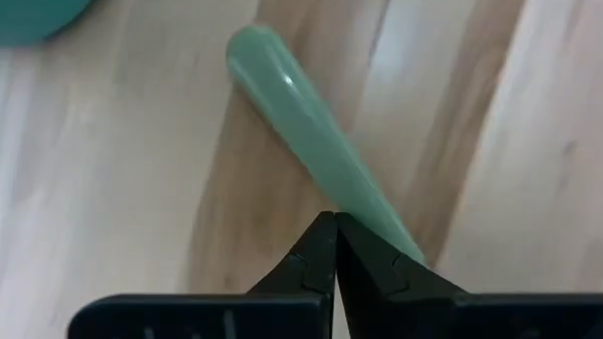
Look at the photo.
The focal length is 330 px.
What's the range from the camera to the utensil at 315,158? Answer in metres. About 0.101 m.
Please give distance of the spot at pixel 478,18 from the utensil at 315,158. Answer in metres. About 0.071 m.
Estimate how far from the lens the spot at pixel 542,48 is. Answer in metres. About 0.105 m.
